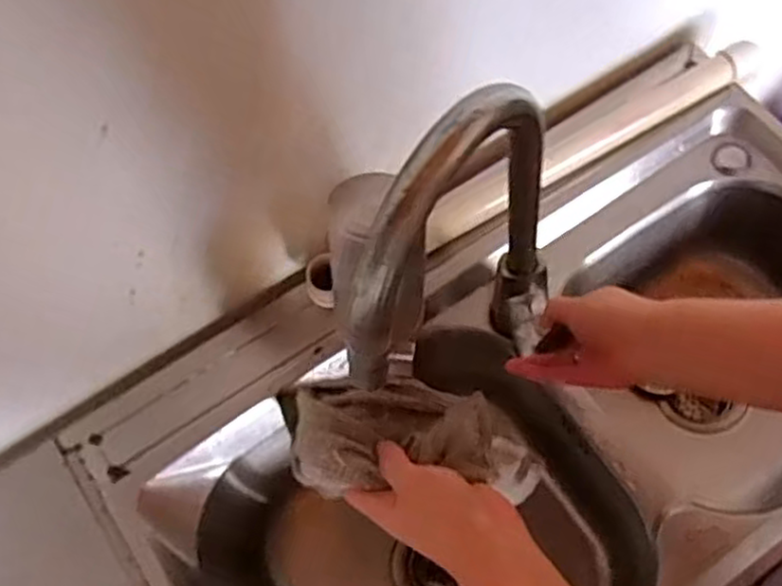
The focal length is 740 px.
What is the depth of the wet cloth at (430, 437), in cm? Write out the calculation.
Endpoints: (291, 460), (542, 466)
Real size ≈ 18.3 cm
Size in the image = √((542 − 291)² + (466 − 460)²) = 251 px
Depth = focal length × real size ÷ size in the image = 740 × 18.3 ÷ 251 = 54.0 cm
